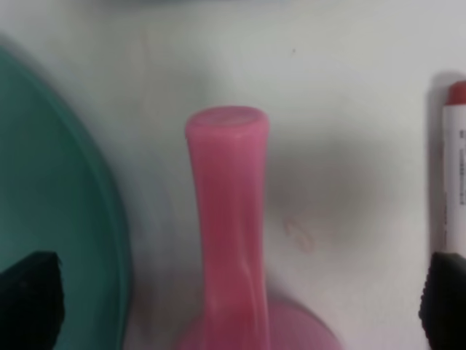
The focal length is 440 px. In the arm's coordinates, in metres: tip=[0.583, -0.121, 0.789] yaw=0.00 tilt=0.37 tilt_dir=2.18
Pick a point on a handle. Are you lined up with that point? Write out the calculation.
Handle: pixel (229, 219)
Going straight down, the gripper lands at: (248, 290)
Error right in the image ≈ -0.002 m
Error up in the image ≈ 0.022 m
Image right, in the arm's axes = (cos(yaw), sin(yaw)) = (cos(0.00), sin(0.00)) = (1.000, 0.000)
Image up, in the arm's axes = (-sin(yaw), cos(yaw)) = (0.000, 1.000)
Move = error right × image right + error up × image up = -0.002 × (1.000, 0.000) + 0.022 × (0.000, 1.000) = (-0.002, 0.022) m
New position = tip + move = (0.583, -0.121) + (-0.002, 0.022) = (0.581, -0.099) m
Length of the move = √((-0.002)² + 0.022²) = 0.022 m
Lined up (within 0.02 m)? 0.022 ≥ 0.02, so no
